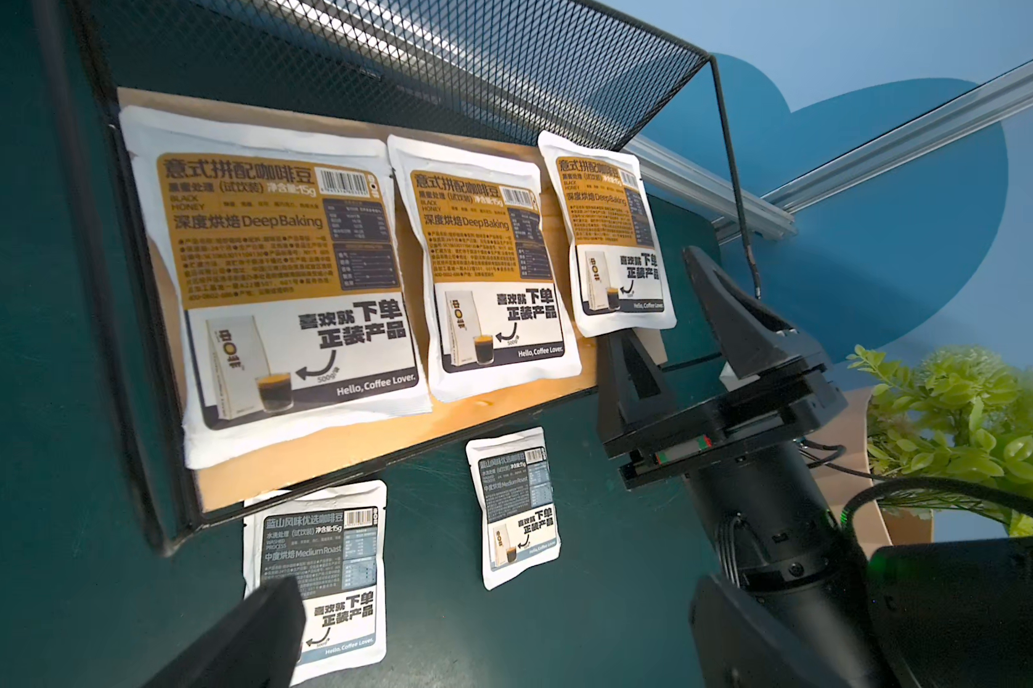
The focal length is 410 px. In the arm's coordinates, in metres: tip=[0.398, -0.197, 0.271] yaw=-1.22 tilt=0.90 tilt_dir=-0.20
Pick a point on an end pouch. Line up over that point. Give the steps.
End pouch: at (607, 231)
Going straight down, the gripper lands at: (308, 489)
Gap right in the image ~ 0.135 m
Gap up in the image ~ 0.154 m
Image right, in the arm's axes = (cos(yaw), sin(yaw)) = (cos(-1.22), sin(-1.22)) = (0.344, -0.939)
Image up, in the arm's axes = (-sin(yaw), cos(yaw)) = (0.939, 0.344)
Move = gap right * image right + gap up * image up = 0.135 * (0.344, -0.939) + 0.154 * (0.939, 0.344) = (0.191, -0.074) m
Goal = tip + move = (0.398, -0.197) + (0.191, -0.074) = (0.589, -0.271) m
Distance to move = sqrt(0.191**2 + (-0.074)**2) = 0.205 m
Lined up before moving (within 0.02 m)? 0.205 >= 0.02, so no
